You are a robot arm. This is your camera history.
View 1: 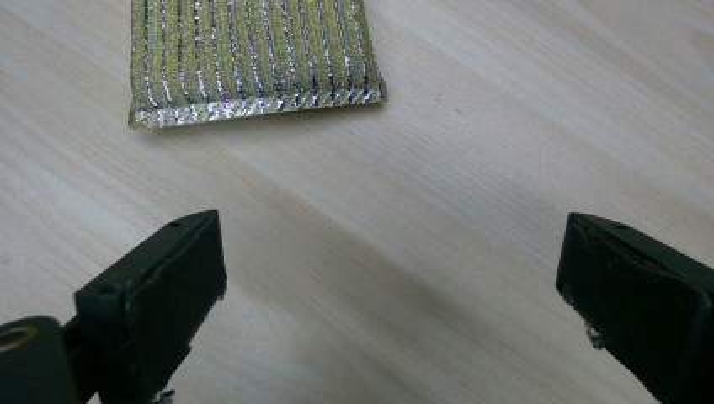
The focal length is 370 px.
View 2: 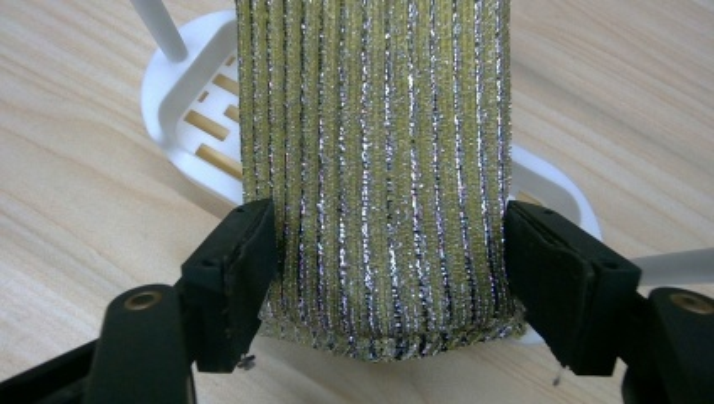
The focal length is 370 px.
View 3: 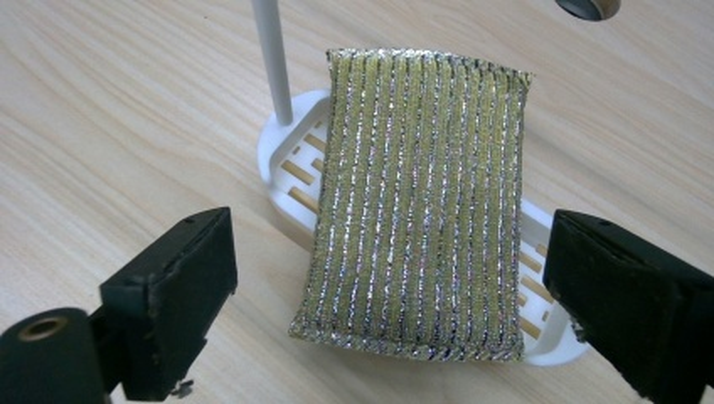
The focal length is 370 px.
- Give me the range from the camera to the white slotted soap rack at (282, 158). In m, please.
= 0.178
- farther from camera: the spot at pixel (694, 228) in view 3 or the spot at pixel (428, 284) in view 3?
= spot at pixel (694, 228) in view 3
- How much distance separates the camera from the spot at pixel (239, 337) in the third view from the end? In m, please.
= 0.138
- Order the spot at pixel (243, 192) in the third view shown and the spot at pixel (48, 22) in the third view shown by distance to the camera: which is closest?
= spot at pixel (243, 192) in the third view shown
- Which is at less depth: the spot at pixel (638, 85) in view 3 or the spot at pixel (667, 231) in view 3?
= spot at pixel (667, 231) in view 3
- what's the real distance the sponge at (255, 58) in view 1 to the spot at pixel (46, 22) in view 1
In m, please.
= 0.090
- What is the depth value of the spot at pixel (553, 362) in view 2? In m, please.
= 0.141
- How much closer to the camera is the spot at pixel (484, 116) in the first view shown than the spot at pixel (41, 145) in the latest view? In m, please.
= 0.040
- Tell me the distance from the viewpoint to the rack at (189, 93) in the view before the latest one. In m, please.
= 0.134
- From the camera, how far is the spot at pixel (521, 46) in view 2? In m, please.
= 0.178
